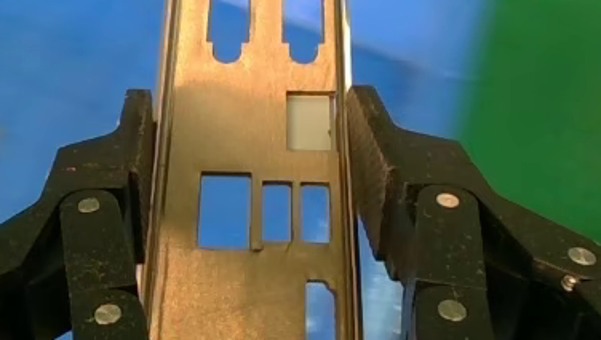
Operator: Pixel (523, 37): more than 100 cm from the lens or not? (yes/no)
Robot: no
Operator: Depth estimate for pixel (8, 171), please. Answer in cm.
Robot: It's 29 cm away.
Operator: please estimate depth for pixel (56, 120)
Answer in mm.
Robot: Pixel (56, 120) sits about 311 mm away.
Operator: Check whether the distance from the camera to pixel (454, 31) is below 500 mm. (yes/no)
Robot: yes
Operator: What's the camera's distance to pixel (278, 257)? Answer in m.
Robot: I'd estimate 0.16 m.
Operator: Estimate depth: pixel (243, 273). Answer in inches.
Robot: Looks like 6 in.
